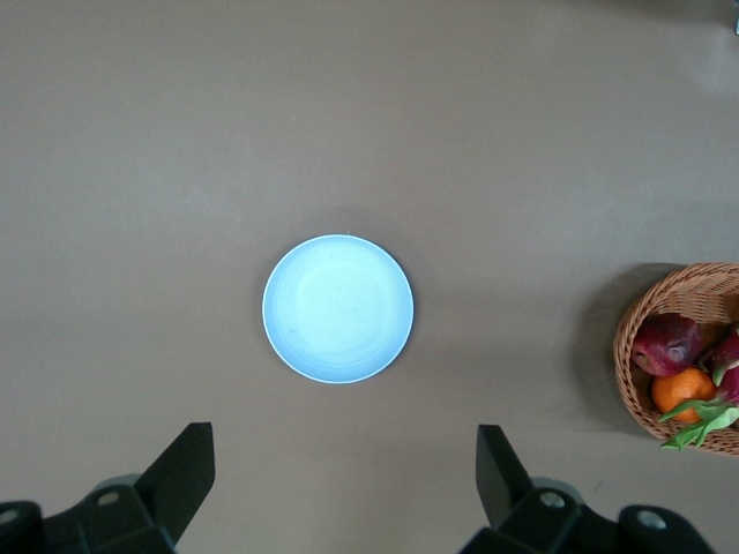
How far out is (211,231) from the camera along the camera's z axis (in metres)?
0.600

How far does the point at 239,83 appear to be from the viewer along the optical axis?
0.586 metres

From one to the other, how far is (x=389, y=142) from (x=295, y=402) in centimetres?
37.8

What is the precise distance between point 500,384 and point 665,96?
0.454 m

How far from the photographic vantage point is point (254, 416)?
62.3 centimetres

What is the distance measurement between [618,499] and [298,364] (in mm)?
504

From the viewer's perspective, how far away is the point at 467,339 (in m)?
0.622

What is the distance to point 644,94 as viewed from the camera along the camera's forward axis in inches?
23.69

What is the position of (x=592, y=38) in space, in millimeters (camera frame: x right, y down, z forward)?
(294, -326, 594)

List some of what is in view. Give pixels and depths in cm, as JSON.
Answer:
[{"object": "blue plate", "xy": [337, 307], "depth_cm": 60.5}]

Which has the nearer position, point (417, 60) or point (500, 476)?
point (500, 476)

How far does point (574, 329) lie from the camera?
0.625 metres

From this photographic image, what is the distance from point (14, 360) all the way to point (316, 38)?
599 mm

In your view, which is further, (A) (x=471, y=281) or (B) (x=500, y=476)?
(A) (x=471, y=281)

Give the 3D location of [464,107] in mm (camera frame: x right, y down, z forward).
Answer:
(122, -233, 596)

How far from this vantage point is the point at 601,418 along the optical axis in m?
0.636

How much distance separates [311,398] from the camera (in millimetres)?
623

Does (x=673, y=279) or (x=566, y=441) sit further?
(x=566, y=441)
